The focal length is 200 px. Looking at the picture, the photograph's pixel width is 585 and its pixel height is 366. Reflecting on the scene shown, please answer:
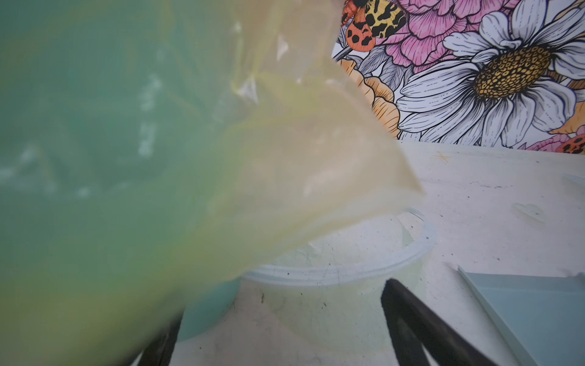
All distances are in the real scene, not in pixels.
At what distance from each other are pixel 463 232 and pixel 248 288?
0.893ft

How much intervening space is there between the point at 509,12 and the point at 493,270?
35.8cm

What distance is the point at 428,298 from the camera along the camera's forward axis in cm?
20.1

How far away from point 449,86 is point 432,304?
1.190 feet

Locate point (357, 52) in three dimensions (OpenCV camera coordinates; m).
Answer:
(0.128, -0.205, 0.365)

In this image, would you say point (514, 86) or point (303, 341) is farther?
point (514, 86)

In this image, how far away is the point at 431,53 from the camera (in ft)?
1.155

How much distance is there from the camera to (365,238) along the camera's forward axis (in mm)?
250

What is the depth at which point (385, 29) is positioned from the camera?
341 mm

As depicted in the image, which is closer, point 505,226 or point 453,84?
point 505,226

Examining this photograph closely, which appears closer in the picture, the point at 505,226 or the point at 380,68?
the point at 505,226

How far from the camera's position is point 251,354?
166 mm

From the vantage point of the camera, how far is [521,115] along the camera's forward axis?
0.396m

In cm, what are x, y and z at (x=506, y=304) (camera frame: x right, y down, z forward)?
(21.4, 11.6, 19.9)

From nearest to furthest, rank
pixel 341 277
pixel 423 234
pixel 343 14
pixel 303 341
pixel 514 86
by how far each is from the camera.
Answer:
pixel 303 341
pixel 341 277
pixel 423 234
pixel 343 14
pixel 514 86

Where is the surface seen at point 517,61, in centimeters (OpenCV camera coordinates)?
(39.2, -18.0, 34.5)

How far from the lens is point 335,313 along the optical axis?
189 millimetres

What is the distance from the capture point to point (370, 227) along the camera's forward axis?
10.31 inches

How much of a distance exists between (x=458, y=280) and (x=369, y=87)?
31.9 cm

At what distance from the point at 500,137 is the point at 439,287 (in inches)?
15.87

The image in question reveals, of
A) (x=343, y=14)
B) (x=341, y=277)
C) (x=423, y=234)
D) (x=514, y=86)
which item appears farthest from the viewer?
(x=514, y=86)

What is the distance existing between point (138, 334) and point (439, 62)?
53.1cm

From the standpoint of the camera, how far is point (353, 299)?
0.198m
